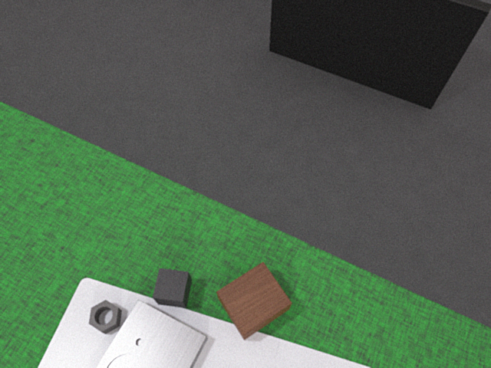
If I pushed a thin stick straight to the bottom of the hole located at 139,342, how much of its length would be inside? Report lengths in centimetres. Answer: 0.5 cm
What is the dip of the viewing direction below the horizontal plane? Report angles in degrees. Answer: 62 degrees
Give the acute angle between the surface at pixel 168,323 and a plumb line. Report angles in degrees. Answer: 90 degrees
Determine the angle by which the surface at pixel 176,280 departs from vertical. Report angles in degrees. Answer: 90 degrees
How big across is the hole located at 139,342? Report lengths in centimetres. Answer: 0.9 cm
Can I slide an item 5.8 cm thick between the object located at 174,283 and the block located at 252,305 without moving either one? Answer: No
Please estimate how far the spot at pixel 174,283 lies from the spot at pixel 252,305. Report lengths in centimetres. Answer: 9.4 cm
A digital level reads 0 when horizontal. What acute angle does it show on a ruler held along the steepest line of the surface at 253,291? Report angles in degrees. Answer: 0 degrees
